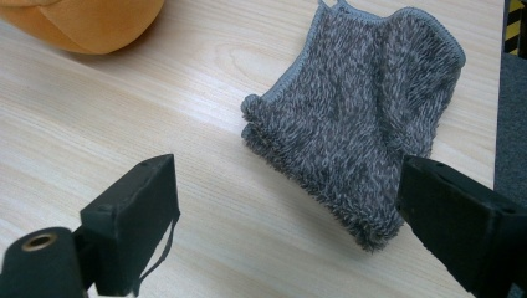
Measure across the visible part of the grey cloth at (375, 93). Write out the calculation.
True size ≈ 13.3 cm
Endpoints: (304, 188), (433, 18)
Apparent size = √((433 - 304)² + (188 - 18)²) = 213 px
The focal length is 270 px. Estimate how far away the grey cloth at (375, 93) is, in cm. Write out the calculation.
Depth = focal length × true size / apparent size = 270 × 13.3 / 213 = 16.9 cm
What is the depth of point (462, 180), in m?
0.074
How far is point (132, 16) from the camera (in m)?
0.185
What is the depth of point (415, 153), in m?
0.152
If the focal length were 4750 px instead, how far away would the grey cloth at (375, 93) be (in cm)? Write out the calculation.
Depth = focal length × true size / apparent size = 4750 × 13.3 / 213 = 296.6 cm
